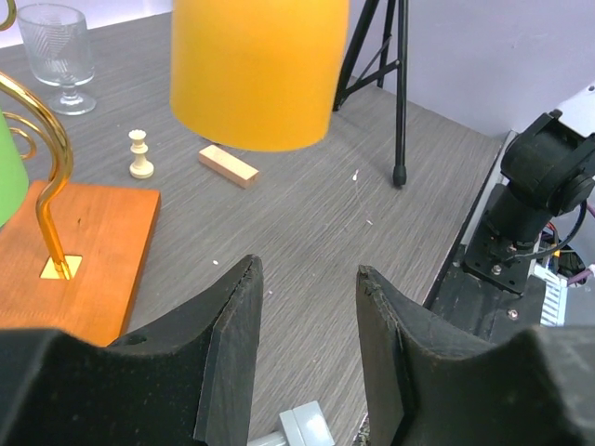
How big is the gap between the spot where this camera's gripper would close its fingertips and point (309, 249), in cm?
28.1

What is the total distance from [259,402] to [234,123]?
22.3cm

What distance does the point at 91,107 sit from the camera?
1.796 feet

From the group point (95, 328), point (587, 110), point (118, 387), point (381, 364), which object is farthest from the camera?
point (587, 110)

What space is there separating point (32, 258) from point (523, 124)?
754 mm

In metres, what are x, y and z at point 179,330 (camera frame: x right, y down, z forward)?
(-0.023, 0.022, 0.082)

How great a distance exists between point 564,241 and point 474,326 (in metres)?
0.154

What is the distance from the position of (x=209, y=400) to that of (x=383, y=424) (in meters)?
0.038

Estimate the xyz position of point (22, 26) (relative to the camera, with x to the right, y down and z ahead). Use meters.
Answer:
(-0.303, -0.218, 0.457)

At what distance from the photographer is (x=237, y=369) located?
0.097 metres

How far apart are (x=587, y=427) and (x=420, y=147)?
0.633m

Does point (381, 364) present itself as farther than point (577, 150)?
No

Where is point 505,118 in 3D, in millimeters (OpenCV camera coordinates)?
(380, -191, 712)

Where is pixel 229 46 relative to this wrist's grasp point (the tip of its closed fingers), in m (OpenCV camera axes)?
(-0.032, -0.089, 0.012)

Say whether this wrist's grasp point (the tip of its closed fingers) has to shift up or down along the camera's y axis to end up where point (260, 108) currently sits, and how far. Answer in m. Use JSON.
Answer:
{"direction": "up", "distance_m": 0.069}

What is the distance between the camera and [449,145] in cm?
64.2

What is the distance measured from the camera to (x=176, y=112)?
7.57 inches

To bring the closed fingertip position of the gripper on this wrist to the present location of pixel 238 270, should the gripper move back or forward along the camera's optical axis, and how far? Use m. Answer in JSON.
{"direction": "back", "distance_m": 0.019}

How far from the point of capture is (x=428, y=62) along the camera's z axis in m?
0.724

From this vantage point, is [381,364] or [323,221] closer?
[381,364]

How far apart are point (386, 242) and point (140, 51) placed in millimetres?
539

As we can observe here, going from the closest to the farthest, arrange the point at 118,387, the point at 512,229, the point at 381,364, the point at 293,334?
the point at 118,387, the point at 381,364, the point at 293,334, the point at 512,229

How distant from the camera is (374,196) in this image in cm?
51.3

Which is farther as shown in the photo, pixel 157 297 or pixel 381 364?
pixel 157 297

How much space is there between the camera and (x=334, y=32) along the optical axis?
0.562 ft

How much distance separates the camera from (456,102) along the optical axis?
73.8 cm

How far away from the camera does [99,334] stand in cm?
30.7
